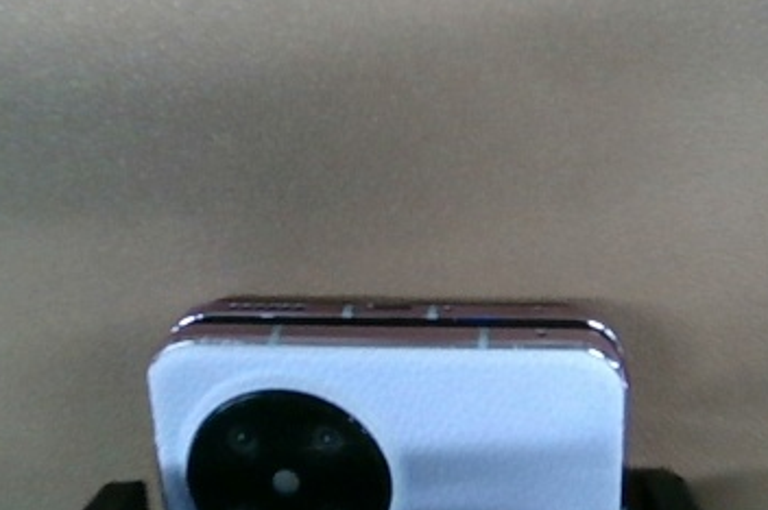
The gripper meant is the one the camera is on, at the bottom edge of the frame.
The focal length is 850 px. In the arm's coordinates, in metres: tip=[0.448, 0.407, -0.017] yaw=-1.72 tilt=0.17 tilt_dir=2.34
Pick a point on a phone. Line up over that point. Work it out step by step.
Phone: at (393, 415)
Where the gripper would land: (397, 495)
Gap right in the picture ≈ 0.005 m
Gap up in the picture ≈ 0.035 m
Picture right, in the arm's axes = (cos(yaw), sin(yaw)) = (cos(-1.72), sin(-1.72)) = (-0.149, -0.989)
Picture up, in the arm's axes = (-sin(yaw), cos(yaw)) = (0.989, -0.149)
Move = gap right × picture right + gap up × picture up = 0.005 × (-0.149, -0.989) + 0.035 × (0.989, -0.149) = (0.034, -0.010) m
New position = tip + move = (0.448, 0.407) + (0.034, -0.010) = (0.482, 0.397) m
Distance to move = √(0.034² + (-0.010)²) = 0.035 m
Lined up before the move (within 0.02 m)? 0.035 ≥ 0.02, so no
